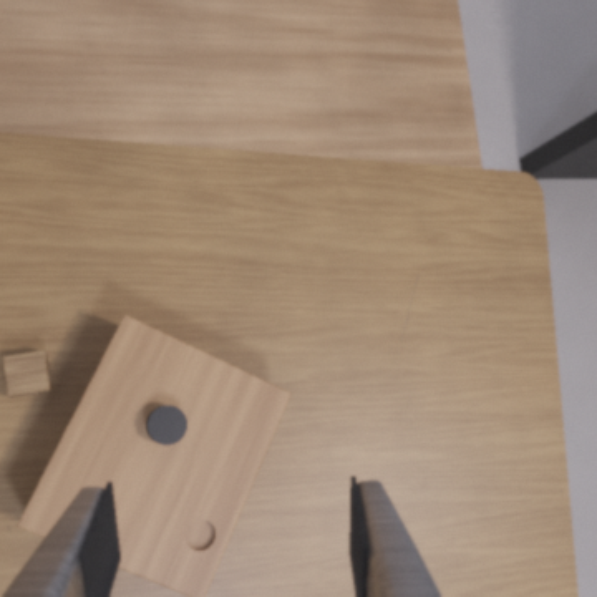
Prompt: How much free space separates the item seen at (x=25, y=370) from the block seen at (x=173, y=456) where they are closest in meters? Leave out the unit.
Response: 0.015

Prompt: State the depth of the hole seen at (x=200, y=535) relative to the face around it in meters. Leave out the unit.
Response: 0.004

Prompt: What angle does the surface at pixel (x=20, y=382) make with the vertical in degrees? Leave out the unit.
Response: 90

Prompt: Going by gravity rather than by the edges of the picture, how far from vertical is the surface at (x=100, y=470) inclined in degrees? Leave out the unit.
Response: 90

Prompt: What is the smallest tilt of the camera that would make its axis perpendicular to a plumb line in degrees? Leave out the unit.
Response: 71

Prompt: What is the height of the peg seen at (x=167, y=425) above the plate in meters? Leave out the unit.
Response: 0.011

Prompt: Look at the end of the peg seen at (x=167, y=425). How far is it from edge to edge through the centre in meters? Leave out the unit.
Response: 0.017

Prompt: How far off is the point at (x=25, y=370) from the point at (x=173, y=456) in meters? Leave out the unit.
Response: 0.081

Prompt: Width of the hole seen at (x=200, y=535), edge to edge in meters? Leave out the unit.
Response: 0.014

